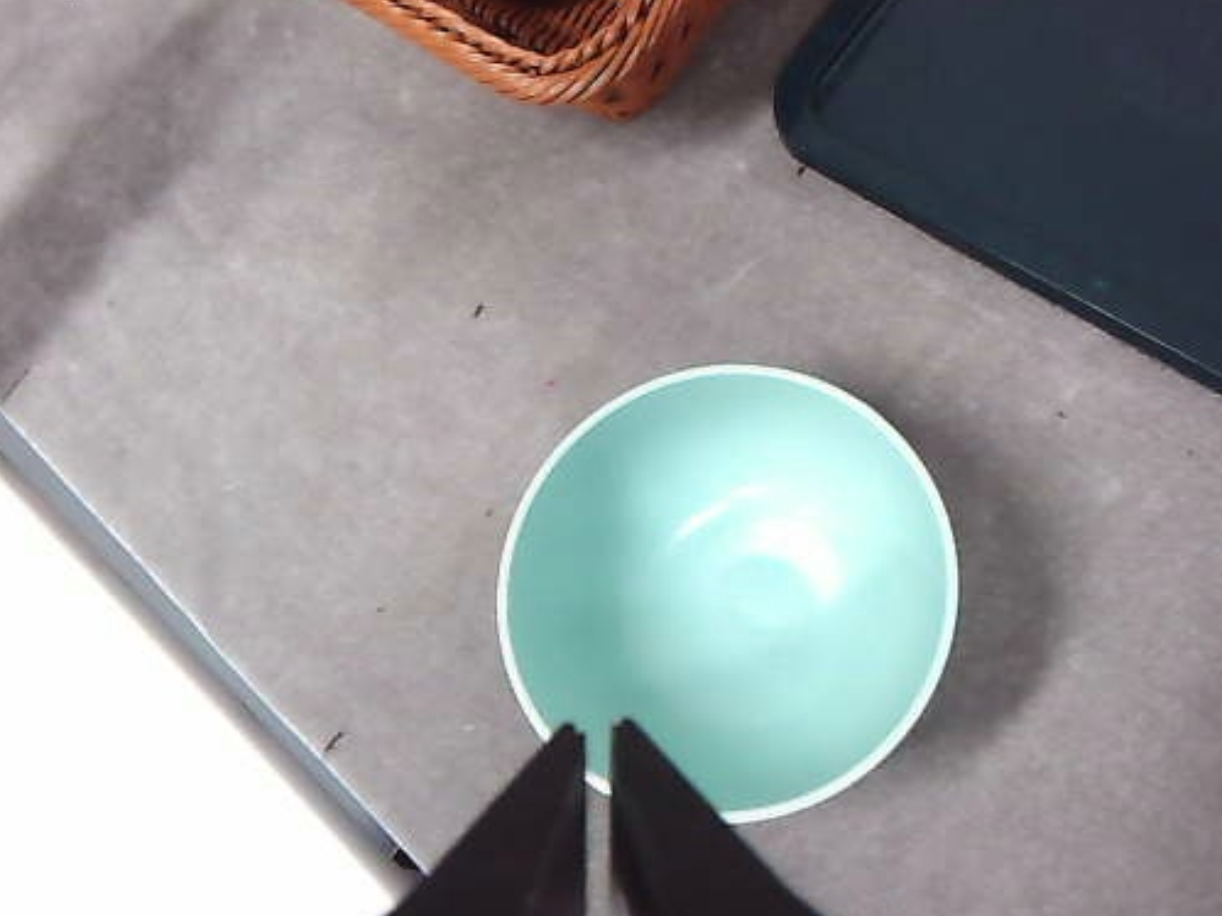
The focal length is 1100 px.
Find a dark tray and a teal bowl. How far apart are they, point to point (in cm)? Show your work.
Dark tray: pixel (1125, 131), depth ≈ 33.4 cm
Teal bowl: pixel (728, 589), depth ≈ 33.2 cm
Difference across the image ≈ 18.2 cm
Depth difference = 33.4 - 33.2 = 0.2 cm
Distance = √(difference across the image² + depth difference²) = √(18.2² + 0.2²) = 18.2 cm
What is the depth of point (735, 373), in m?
0.295
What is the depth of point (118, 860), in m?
0.383
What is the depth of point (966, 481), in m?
0.325
